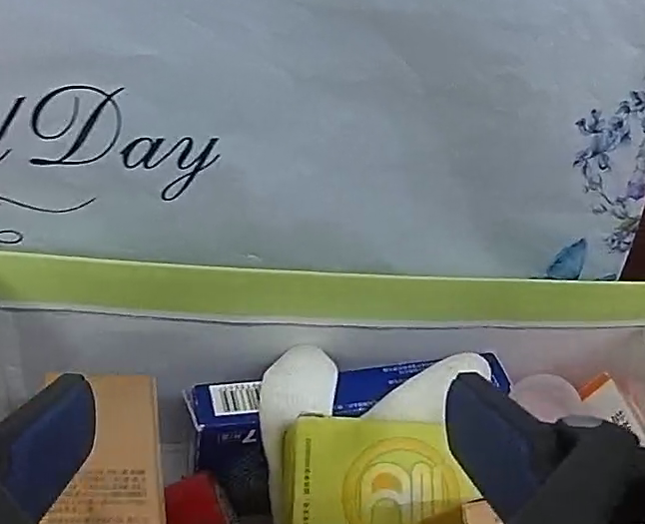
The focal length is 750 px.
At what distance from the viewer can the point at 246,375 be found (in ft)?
0.811

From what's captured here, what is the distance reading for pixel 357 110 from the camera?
0.213 meters

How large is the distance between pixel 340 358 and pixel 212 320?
45mm

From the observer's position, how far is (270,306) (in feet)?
0.765

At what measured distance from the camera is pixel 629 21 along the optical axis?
0.209 m

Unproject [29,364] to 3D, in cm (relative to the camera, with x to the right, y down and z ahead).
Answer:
(-9.9, 3.6, 23.7)

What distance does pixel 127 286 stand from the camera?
224 millimetres

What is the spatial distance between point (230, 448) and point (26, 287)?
0.081 m

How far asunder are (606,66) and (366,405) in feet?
0.429

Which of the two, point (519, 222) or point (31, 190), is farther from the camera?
point (519, 222)

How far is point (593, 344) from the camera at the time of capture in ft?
0.856

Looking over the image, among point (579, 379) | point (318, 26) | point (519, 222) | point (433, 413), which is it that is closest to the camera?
point (318, 26)

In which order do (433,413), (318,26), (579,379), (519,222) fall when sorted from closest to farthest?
1. (318,26)
2. (433,413)
3. (519,222)
4. (579,379)

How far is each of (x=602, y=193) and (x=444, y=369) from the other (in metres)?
0.083

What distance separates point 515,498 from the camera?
0.374 feet

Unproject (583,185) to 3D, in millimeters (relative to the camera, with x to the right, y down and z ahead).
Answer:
(89, -25, 241)

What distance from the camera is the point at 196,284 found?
226mm

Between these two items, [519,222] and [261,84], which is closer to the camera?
[261,84]

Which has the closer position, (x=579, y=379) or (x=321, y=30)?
(x=321, y=30)

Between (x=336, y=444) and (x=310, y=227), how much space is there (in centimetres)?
6.9

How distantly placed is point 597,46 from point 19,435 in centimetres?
19.3

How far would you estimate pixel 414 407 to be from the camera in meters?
0.222

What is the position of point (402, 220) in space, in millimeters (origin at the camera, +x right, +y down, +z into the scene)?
(26, -13, 237)
